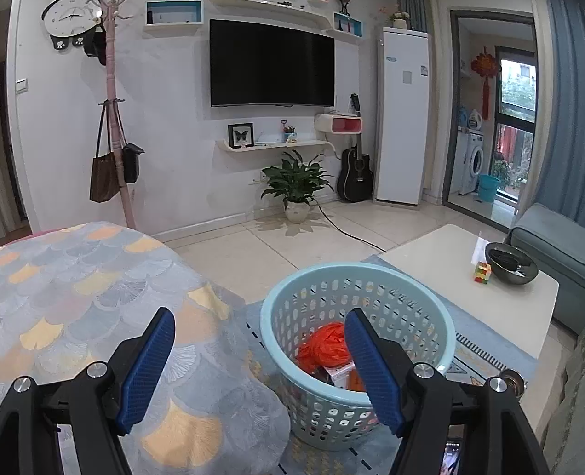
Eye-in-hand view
Along the camera's viewing axis, the spot at (x=348, y=210) is 245cm out.
The estimated distance from the spot at (x=314, y=218) to the spot at (x=246, y=186) is 60cm.
Looking through the camera, the spot at (x=237, y=219) is about 212cm away.
The estimated depth of the spot at (x=313, y=336) from the camera is 46cm.
